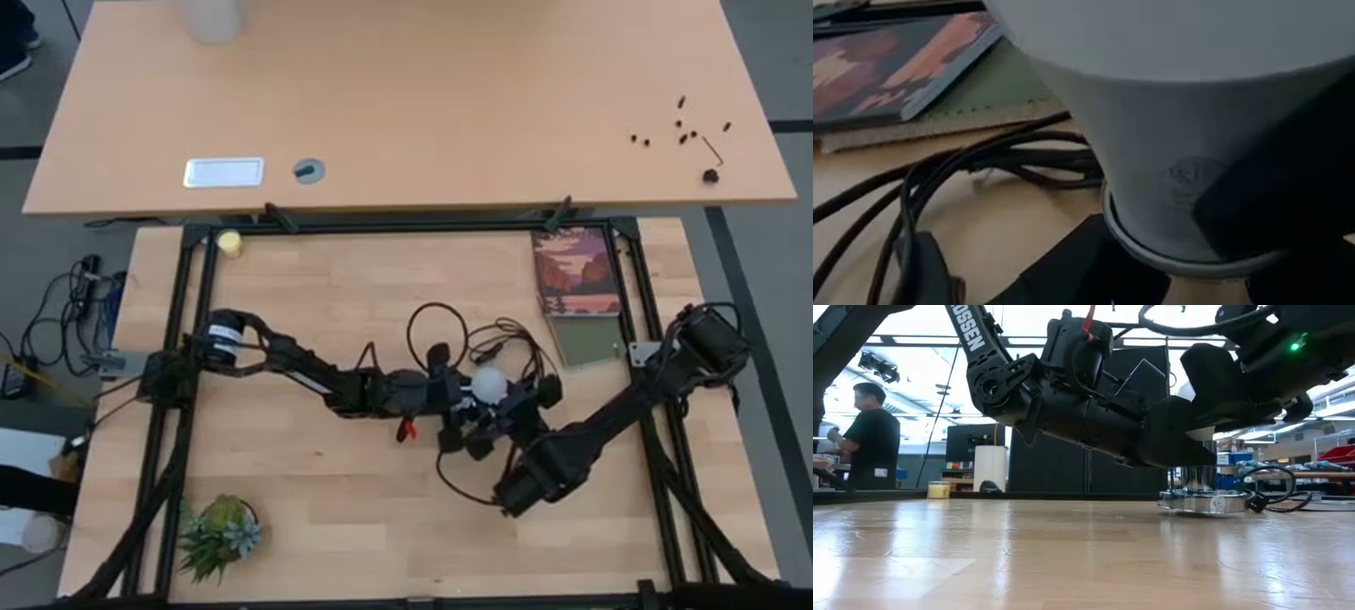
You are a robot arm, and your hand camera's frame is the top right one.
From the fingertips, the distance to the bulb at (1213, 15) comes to 7 centimetres.
